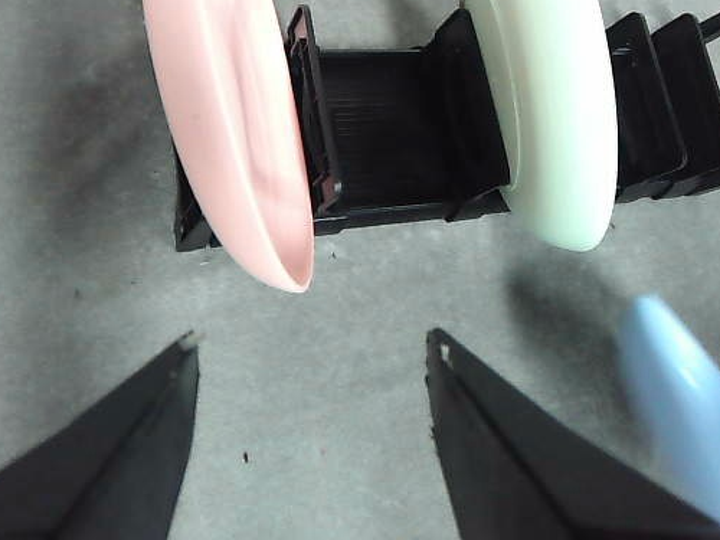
How far does the pink plate at pixel x=212, y=25 sit to either side of the jaws? No need to be exact. Answer in a sentence. My estimate is 3 cm to the left.
Please tell me the depth of the pink plate at pixel x=212, y=25 as seen from the camera. No need to be exact. Tell me briefly. Approximately 21 cm.
